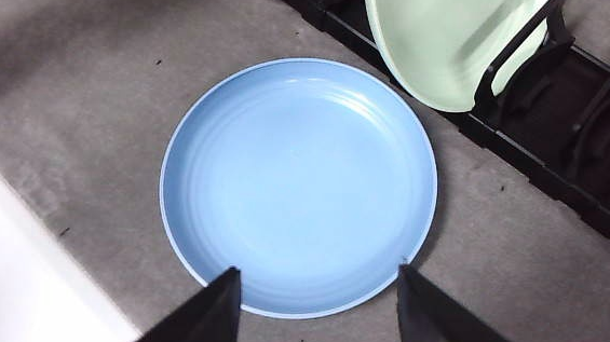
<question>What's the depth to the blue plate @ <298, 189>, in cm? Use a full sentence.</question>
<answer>The camera is separated from the blue plate @ <298, 189> by 37.0 centimeters.</answer>
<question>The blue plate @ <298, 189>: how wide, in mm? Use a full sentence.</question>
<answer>Measured across, the blue plate @ <298, 189> comes to 197 millimeters.</answer>
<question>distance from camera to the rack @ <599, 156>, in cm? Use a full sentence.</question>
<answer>The rack @ <599, 156> lies at roughly 36.1 centimeters from the camera.</answer>
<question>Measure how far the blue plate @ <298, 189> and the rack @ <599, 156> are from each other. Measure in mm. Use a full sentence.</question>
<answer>The rack @ <599, 156> lies at a distance from the blue plate @ <298, 189> of about 224 millimeters.</answer>
